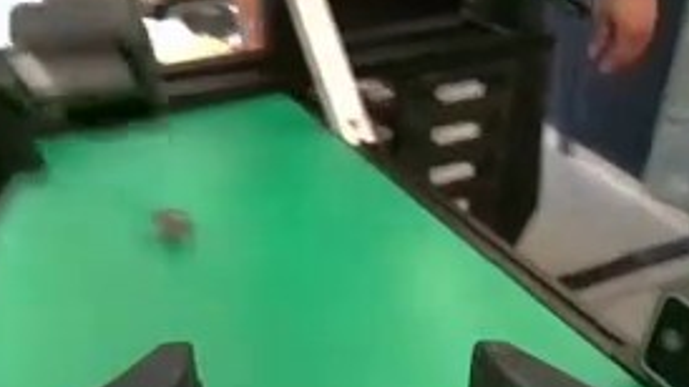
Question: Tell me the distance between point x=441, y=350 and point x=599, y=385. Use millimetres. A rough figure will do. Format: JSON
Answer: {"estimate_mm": 74}

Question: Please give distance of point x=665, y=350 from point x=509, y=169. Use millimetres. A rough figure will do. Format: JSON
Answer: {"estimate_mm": 533}

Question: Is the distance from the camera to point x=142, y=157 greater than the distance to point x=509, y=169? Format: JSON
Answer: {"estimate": false}

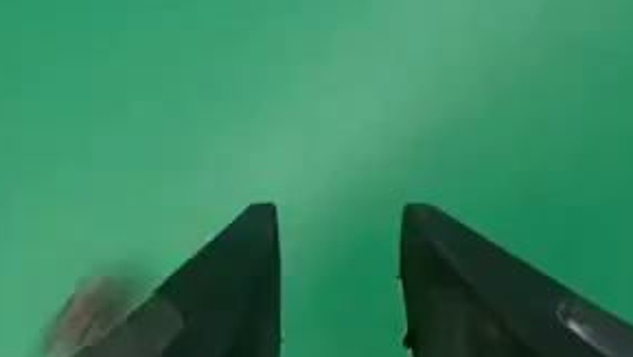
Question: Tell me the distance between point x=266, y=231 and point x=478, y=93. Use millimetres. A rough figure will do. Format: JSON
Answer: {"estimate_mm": 97}

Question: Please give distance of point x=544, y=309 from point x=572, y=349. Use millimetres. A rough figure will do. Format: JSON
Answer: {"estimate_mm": 8}

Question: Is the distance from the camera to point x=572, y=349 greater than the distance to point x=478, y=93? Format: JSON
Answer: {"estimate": false}

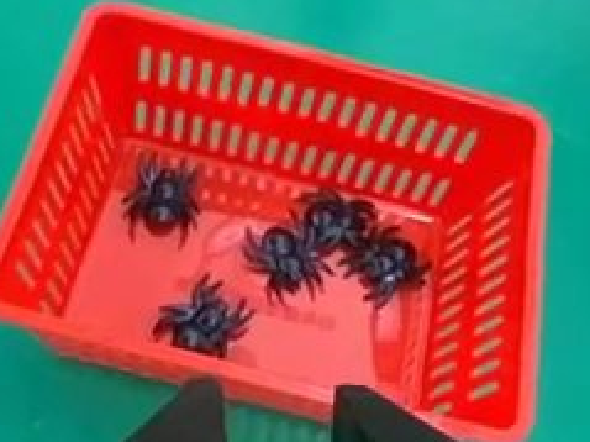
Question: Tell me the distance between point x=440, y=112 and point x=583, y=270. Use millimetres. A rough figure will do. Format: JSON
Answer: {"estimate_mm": 93}

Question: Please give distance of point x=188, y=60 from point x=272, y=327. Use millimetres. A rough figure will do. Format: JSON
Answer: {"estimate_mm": 95}

